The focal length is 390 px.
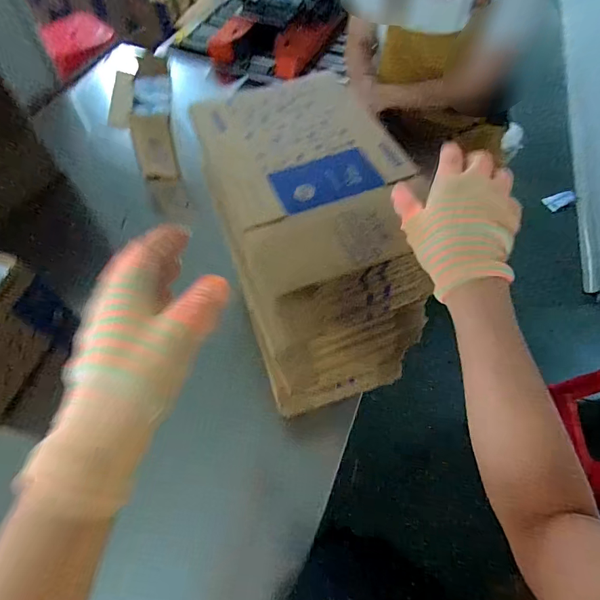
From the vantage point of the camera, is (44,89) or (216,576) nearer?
(216,576)

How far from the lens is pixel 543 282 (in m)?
1.960

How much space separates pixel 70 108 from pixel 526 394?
55.81 inches

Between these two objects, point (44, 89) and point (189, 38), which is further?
point (189, 38)

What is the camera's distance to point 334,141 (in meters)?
0.472

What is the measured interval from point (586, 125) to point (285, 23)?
1.542 metres

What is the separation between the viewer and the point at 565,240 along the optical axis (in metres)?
1.821

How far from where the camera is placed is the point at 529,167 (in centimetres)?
213.4

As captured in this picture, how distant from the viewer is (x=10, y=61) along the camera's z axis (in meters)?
1.039

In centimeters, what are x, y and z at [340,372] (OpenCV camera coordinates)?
(6.1, 10.9, 58.4)

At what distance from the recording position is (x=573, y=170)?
1872 millimetres

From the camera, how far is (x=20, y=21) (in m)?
1.037

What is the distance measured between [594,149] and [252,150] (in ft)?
6.452

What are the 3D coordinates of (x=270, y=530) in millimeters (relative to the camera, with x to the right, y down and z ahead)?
(-57, 444, 749)

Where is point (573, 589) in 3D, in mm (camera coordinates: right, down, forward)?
(166, 176, 236)

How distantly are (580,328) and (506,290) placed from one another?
5.865 feet

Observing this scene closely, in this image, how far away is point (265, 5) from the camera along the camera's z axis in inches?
42.76

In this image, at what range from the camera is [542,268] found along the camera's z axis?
1968mm

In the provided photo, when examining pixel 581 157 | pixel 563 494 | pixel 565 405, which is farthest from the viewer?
pixel 581 157

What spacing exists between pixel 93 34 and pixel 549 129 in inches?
88.74

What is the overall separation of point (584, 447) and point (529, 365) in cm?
117.7

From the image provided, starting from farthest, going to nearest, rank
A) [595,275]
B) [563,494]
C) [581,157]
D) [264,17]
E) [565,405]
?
[581,157], [595,275], [565,405], [264,17], [563,494]

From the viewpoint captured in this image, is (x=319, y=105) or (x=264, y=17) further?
(x=264, y=17)
